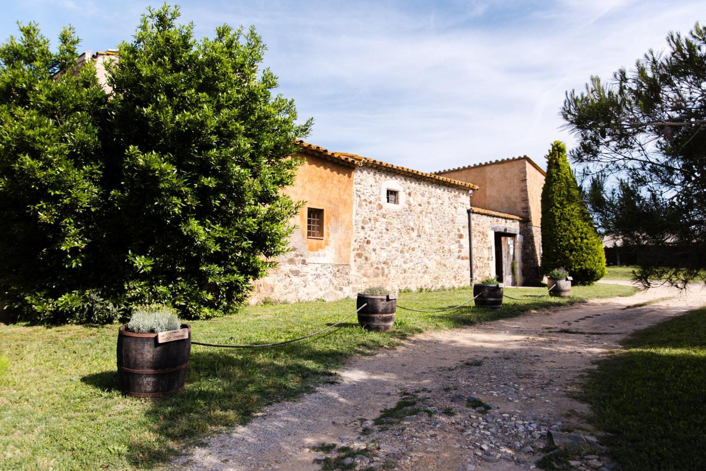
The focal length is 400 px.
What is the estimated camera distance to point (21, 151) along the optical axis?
682 centimetres

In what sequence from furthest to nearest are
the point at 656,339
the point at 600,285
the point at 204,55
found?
1. the point at 600,285
2. the point at 204,55
3. the point at 656,339

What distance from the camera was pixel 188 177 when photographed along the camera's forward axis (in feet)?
24.6

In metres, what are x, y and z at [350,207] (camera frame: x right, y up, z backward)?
(-0.08, 0.90, -12.67)

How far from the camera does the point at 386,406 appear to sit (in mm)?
4094

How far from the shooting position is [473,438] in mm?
3305

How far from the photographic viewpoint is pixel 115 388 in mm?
4301

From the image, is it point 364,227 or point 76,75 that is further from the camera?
point 364,227

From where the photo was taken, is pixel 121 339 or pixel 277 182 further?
pixel 277 182

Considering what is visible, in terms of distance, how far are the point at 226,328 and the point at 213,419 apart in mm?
3797

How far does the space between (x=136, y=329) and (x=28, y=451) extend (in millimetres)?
1350

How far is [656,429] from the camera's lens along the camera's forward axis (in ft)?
10.5

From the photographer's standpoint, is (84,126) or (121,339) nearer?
(121,339)

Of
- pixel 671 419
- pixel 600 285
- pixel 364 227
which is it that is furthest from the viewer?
pixel 600 285

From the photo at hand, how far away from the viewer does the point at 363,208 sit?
1309 cm

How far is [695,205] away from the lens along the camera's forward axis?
3.55 metres

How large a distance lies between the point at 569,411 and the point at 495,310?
21.3 ft

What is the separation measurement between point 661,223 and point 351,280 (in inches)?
376

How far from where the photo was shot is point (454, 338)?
289 inches

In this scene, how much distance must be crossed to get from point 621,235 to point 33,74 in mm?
10180

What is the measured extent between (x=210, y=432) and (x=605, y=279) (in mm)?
24037

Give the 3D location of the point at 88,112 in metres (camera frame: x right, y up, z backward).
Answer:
(-5.18, 2.40, -7.76)

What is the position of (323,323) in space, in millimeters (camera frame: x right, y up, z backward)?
(-573, -1722, -7801)
